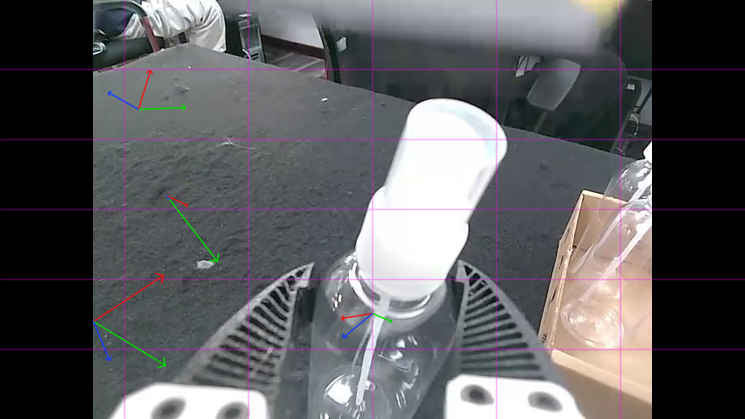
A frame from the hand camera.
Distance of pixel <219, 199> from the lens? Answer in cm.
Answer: 35.8 cm
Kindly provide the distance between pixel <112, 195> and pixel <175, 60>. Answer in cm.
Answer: 34.8 cm
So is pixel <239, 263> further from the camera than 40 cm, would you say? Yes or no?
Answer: No
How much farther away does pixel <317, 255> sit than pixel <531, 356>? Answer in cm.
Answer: 21.6 cm
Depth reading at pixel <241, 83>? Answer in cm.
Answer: 55.4 cm
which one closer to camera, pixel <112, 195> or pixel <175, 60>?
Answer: Pixel <112, 195>
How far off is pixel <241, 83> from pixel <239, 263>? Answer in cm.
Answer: 34.1 cm
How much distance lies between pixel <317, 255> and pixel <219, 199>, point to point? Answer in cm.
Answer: 11.8 cm
